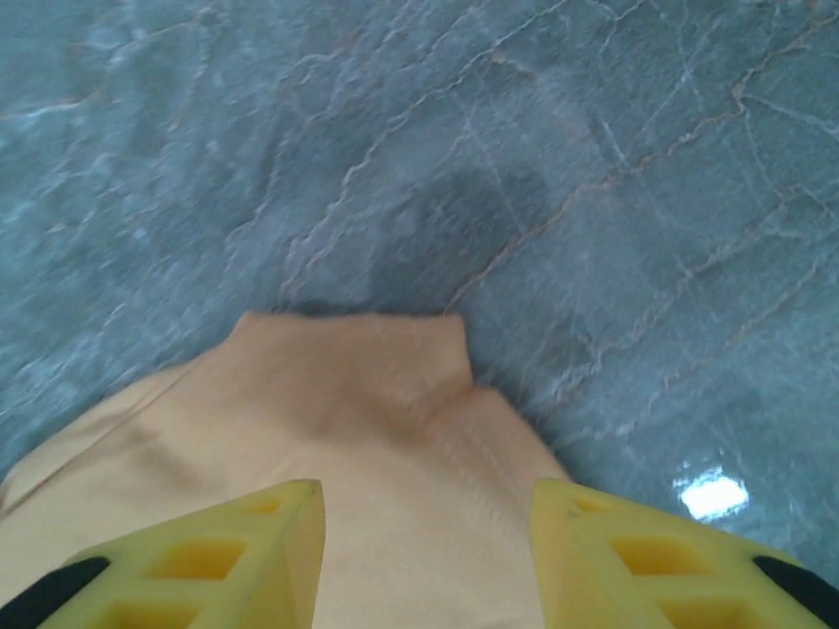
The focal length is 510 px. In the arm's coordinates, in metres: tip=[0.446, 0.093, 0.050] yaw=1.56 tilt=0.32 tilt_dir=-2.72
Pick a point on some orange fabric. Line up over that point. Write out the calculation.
Orange fabric: pixel (367, 419)
Spot straight below the gripper: (441, 446)
Offset right in the picture ≈ -0.017 m
Offset up in the picture ≈ 0.006 m
Picture right, in the arm's axes = (cos(yaw), sin(yaw)) = (cos(1.56), sin(1.56)) = (0.011, 1.000)
Picture up, in the arm's axes = (-sin(yaw), cos(yaw)) = (-1.000, 0.011)
Move = offset right × picture right + offset up × picture up = -0.017 × (0.011, 1.000) + 0.006 × (-1.000, 0.011) = (-0.006, -0.017) m
New position = tip + move = (0.446, 0.093) + (-0.006, -0.017) = (0.440, 0.076) m
Length of the move = √((-0.006)² + (-0.017)²) = 0.018 m
Lined up already (within 0.02 m)? 0.018 < 0.02, so yes
